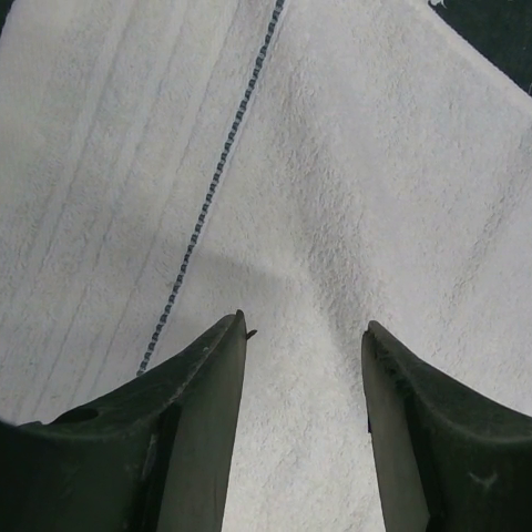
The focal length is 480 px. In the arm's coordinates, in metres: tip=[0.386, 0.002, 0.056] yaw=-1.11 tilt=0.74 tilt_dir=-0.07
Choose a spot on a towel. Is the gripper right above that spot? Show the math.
Towel: at (282, 161)
Spot straight below the gripper: (260, 296)
Offset right in the picture ~ 0.010 m
Offset up in the picture ~ 0.051 m
Picture right, in the arm's axes = (cos(yaw), sin(yaw)) = (cos(-1.11), sin(-1.11)) = (0.445, -0.896)
Picture up, in the arm's axes = (-sin(yaw), cos(yaw)) = (0.896, 0.445)
Move = offset right * picture right + offset up * picture up = 0.010 * (0.445, -0.896) + 0.051 * (0.896, 0.445) = (0.050, 0.014) m
New position = tip + move = (0.386, 0.002) + (0.050, 0.014) = (0.436, 0.016) m
Distance to move = sqrt(0.050**2 + 0.014**2) = 0.052 m
Lined up (within 0.02 m)? 0.052 >= 0.02, so no
